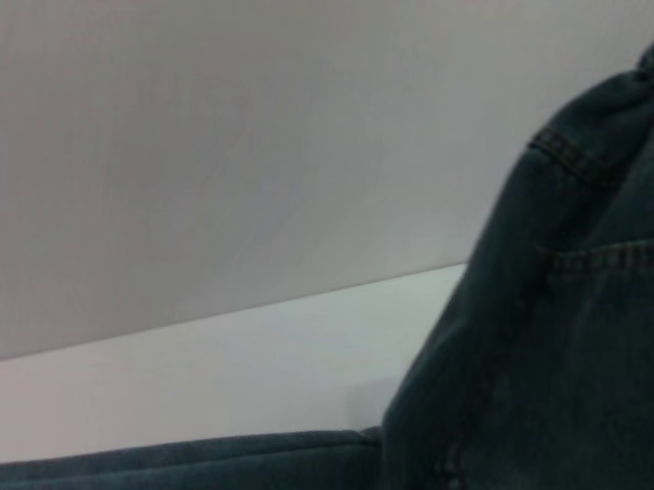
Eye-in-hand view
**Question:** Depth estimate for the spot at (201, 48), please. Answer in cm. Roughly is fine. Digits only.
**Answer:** 36

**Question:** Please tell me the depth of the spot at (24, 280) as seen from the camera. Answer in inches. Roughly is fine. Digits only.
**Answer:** 13

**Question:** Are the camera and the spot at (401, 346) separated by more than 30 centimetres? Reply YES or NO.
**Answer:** YES

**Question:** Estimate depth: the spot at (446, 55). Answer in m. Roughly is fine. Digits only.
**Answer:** 0.53

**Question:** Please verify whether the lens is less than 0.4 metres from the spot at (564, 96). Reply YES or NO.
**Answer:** NO

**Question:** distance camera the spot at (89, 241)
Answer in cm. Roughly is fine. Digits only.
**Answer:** 36

